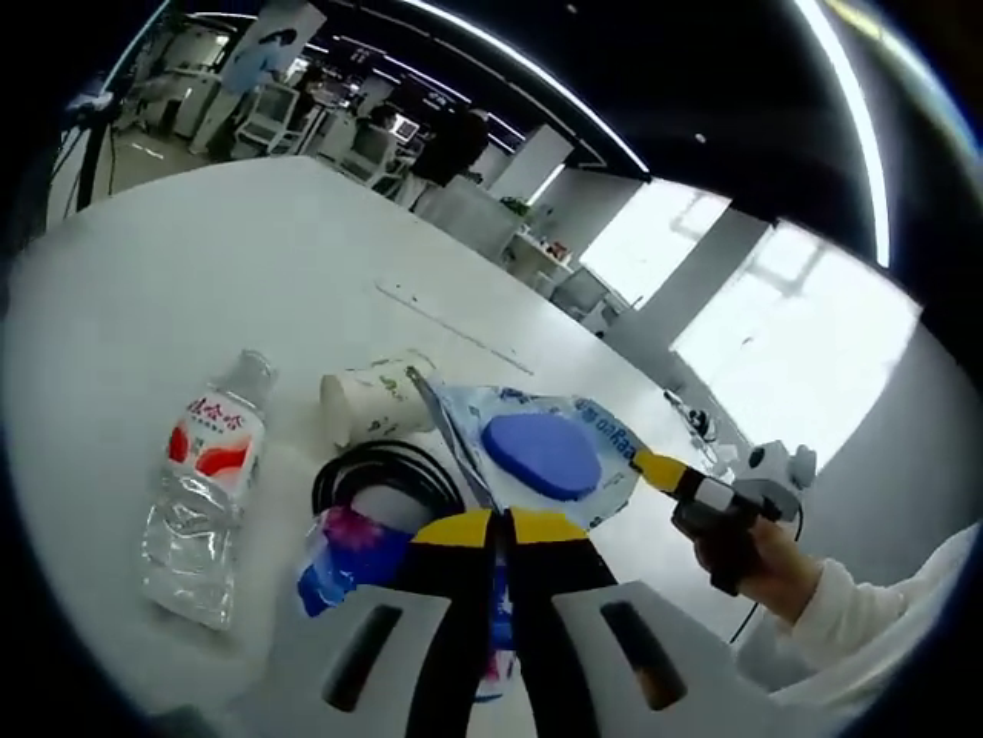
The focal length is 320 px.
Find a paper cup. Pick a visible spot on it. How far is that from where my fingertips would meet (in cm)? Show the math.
Where the fingertips would meet: at (495, 490), depth ≈ 12.4 cm
Paper cup: at (370, 403), depth ≈ 20.3 cm
Ahead = object depth - fingertip depth = 20.3 - 12.4 = 7.9 cm
Right of the fingertips ≈ -8.5 cm
Down from the fingertips ≈ -2.5 cm
Total distance = sqrt(ahead^2 + right^2 + down^2) = sqrt(7.9^2 + (-8.5)^2 + (-2.5)^2) = 11.9 cm
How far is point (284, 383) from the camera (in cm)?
21.8
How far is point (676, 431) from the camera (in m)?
1.03
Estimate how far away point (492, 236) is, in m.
1.59
